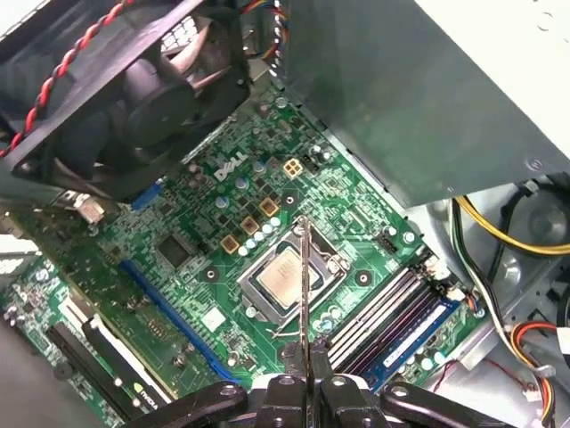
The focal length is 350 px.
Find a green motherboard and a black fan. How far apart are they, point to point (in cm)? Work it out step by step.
Green motherboard: pixel (210, 240), depth ≈ 24.7 cm
Black fan: pixel (131, 107), depth ≈ 13.5 cm
Gap across the image ≈ 5.8 cm
Depth gap = 24.7 − 13.5 = 11.2 cm
Distance = √(gap across the image² + depth gap²) = √(5.8² + 11.2²) = 12.6 cm
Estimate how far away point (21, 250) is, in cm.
21.8
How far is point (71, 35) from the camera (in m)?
0.105
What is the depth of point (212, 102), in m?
0.189
